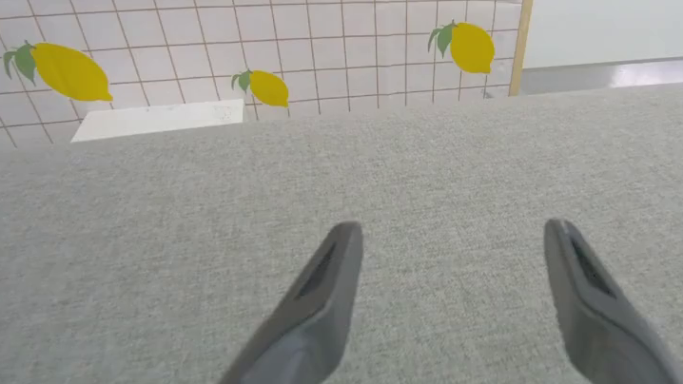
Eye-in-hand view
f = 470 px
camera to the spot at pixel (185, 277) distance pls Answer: 16.1cm, roughly.
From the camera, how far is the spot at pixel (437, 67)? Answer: Roughly 77.8cm from the viewpoint.
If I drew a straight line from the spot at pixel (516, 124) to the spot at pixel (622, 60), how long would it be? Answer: 100.5cm
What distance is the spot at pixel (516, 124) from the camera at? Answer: Roughly 23.5cm from the viewpoint.
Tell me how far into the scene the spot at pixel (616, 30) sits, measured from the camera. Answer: It's 96.3cm away.
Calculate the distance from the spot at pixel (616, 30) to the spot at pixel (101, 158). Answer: It comes to 109.0cm.
